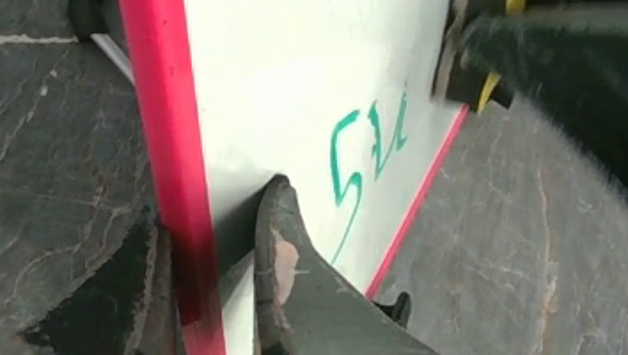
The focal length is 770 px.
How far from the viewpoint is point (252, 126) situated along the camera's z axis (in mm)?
124

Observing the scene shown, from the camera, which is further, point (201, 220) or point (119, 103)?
point (119, 103)

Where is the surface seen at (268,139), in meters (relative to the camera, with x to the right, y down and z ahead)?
(-0.008, -0.007, 0.132)

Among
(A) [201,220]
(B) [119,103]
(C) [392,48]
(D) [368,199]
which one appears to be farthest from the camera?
(B) [119,103]

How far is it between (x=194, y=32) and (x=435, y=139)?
204mm

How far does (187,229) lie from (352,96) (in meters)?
0.069

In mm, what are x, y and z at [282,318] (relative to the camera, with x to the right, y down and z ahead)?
(-4, 15, 87)

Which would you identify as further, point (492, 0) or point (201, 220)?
point (492, 0)

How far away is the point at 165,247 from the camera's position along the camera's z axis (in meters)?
0.111

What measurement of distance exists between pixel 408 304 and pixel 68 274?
14.7 cm

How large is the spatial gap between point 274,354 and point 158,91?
37 mm

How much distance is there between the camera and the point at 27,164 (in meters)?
0.223

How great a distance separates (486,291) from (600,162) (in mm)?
148

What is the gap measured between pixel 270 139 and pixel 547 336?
303mm

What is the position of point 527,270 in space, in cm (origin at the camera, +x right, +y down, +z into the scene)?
(10.4, 4.5, 39.8)

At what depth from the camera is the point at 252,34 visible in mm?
113

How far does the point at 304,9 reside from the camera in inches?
5.07

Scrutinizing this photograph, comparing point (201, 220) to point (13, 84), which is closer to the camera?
point (201, 220)

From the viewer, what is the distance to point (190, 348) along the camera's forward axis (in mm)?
136

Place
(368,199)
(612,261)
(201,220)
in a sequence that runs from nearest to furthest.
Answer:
(201,220)
(368,199)
(612,261)

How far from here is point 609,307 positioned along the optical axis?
447mm

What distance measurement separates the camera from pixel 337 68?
155 mm

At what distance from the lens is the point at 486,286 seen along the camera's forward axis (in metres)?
0.372
